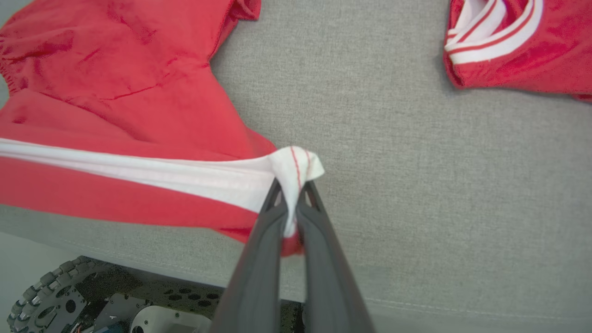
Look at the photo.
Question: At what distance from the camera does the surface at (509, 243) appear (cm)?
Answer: 17.1 cm from the camera.

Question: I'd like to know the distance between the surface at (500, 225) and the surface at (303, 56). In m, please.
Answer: Approximately 0.216 m.

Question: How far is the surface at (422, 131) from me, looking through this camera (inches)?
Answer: About 7.4 in from the camera.

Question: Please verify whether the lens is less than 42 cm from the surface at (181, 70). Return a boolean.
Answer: True

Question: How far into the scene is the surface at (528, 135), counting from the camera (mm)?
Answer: About 182 mm from the camera.

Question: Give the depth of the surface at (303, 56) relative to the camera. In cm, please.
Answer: That's 20.3 cm.

